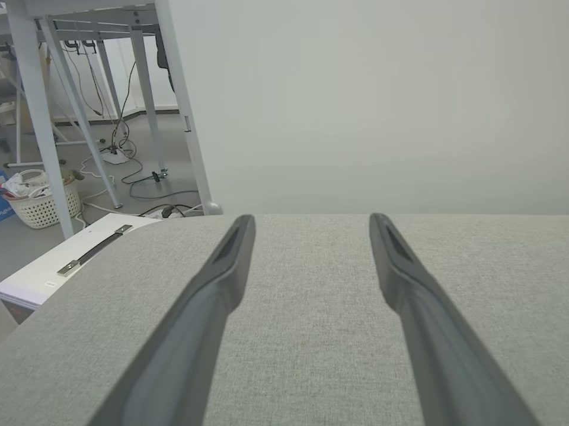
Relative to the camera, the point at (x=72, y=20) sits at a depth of 101.6 cm.
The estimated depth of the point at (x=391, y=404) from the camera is 18.7 cm.
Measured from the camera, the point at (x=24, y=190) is 112.3 cm away.
